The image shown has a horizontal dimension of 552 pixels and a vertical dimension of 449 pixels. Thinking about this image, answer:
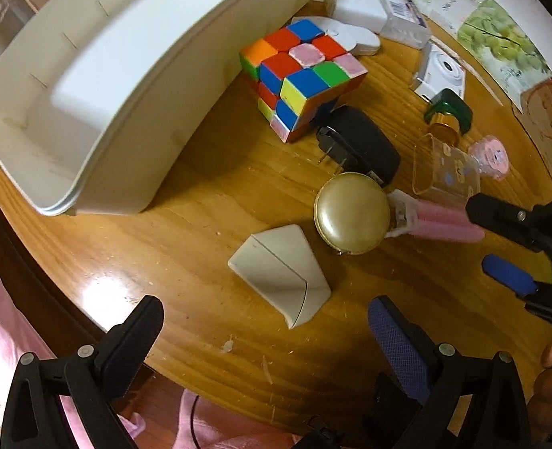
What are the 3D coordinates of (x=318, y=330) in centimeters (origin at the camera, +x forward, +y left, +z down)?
(15.9, -3.0, 7.4)

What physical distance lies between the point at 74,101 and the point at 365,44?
0.923ft

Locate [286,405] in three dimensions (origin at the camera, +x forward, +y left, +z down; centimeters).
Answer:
(15.2, -1.0, 14.0)

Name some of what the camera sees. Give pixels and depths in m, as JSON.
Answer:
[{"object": "colour cube", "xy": [301, 80], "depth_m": 0.112}, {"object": "gold round case", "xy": [351, 213], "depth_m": 0.149}, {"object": "white wedge-shaped block", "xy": [283, 274], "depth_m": 0.138}, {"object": "black plug adapter", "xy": [363, 144], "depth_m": 0.148}, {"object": "white bin", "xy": [103, 92], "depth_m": 0.160}, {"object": "wooden table", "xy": [191, 216], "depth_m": 0.159}]

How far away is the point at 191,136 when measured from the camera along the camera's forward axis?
15.7 cm

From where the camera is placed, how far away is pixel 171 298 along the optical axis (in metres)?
0.153

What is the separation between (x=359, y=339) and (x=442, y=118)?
18.7cm

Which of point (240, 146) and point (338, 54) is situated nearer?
point (338, 54)

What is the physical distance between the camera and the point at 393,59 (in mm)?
186

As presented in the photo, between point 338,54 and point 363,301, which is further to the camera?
point 363,301

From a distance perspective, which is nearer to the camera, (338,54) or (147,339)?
(147,339)

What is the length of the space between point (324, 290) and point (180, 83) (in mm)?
138

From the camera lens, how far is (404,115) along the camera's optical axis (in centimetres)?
17.9

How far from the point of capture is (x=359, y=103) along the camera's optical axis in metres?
0.176

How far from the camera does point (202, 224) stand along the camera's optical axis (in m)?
0.159

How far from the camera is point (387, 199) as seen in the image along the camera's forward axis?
6.02 inches

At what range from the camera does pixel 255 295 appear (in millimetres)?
158
